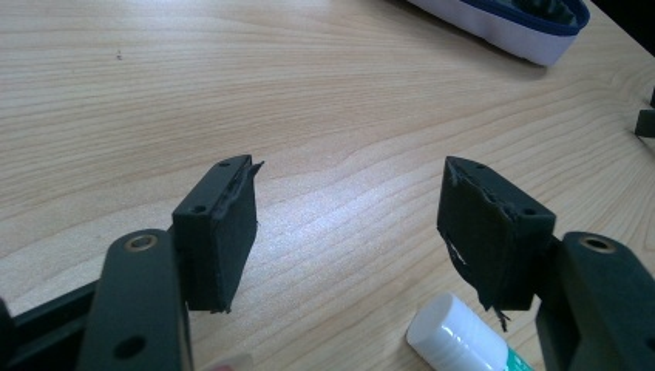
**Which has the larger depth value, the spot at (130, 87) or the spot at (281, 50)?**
the spot at (281, 50)

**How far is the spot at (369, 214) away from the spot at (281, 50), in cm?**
11.2 cm

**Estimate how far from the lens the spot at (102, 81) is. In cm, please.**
14.7 cm

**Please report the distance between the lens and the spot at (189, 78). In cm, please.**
16.4 cm

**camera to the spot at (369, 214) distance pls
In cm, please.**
15.9 cm

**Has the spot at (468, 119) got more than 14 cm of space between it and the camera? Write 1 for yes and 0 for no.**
1

